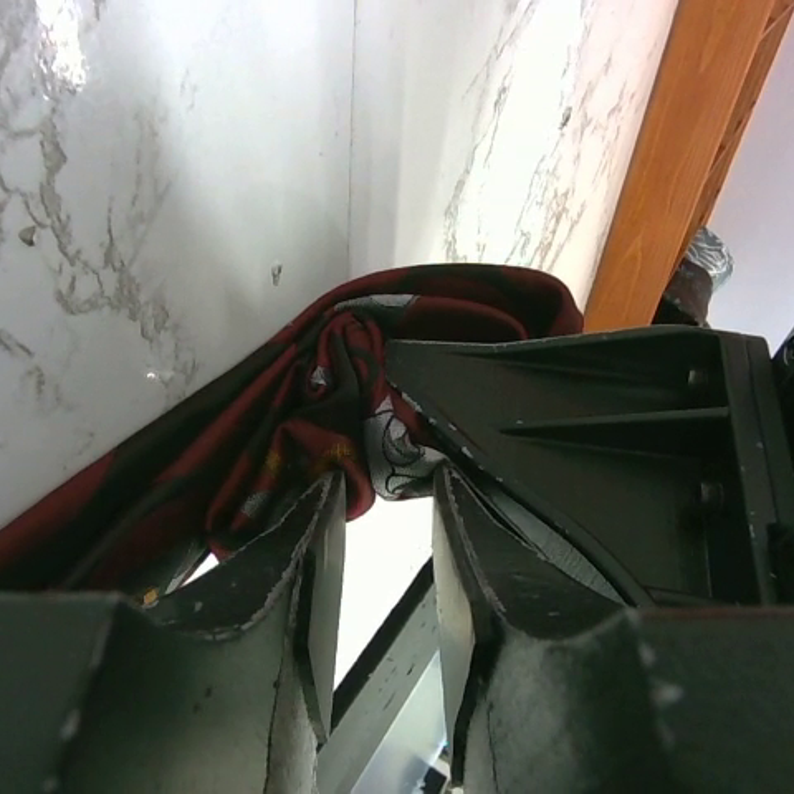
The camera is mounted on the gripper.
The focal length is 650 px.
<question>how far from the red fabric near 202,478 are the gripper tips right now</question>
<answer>roughly 0.04m</answer>
